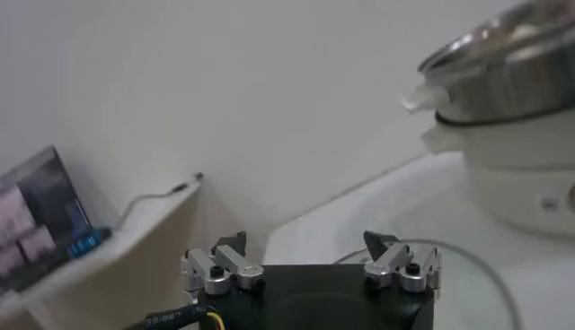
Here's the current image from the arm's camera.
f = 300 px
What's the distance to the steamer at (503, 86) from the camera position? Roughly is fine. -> ~11 inches
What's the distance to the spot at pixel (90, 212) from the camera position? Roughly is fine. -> ~32 inches
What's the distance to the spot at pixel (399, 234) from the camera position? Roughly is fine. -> ~18 inches
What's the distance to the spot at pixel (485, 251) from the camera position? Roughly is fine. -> ~14 inches
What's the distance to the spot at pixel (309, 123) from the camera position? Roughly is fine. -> ~27 inches
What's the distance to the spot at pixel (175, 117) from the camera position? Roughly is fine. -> ~28 inches
